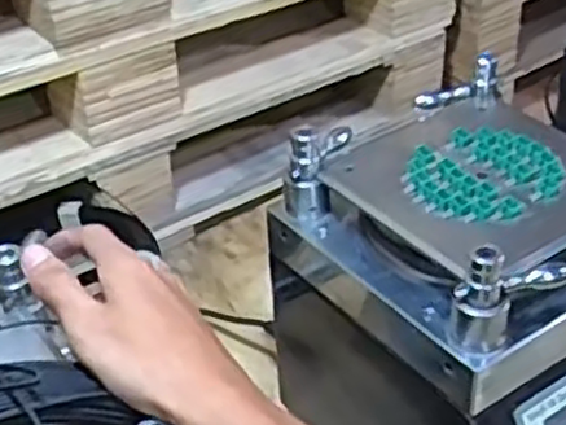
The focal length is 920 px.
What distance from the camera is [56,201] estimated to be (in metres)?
1.061

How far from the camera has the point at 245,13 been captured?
1.072m

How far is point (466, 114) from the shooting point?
71.7cm

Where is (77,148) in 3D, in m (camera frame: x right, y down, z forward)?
(-0.230, -0.070, 1.039)

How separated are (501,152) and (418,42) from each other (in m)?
0.663

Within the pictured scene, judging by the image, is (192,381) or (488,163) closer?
(192,381)

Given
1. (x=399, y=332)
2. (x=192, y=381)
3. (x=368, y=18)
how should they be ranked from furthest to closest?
(x=368, y=18) → (x=399, y=332) → (x=192, y=381)

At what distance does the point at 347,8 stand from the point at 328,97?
0.126m

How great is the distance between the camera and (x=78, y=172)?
3.392 feet

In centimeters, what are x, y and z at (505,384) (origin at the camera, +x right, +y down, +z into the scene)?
(14.0, 10.8, 56.8)

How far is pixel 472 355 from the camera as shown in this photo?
0.559 metres

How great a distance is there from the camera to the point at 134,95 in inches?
40.51

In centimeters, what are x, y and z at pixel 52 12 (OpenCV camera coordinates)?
(-23.2, -20.0, 94.8)

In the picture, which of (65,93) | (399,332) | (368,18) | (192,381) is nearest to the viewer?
(192,381)

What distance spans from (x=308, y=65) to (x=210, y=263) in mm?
330

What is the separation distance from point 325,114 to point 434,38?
0.615ft

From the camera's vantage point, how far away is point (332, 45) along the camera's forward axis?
1225mm

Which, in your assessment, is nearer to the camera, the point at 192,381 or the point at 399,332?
the point at 192,381

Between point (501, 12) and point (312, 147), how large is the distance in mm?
800

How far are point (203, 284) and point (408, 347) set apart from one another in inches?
16.59

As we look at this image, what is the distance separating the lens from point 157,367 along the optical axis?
422 millimetres

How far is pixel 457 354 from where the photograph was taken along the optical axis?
556 mm

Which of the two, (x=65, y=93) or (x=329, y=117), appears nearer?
(x=65, y=93)
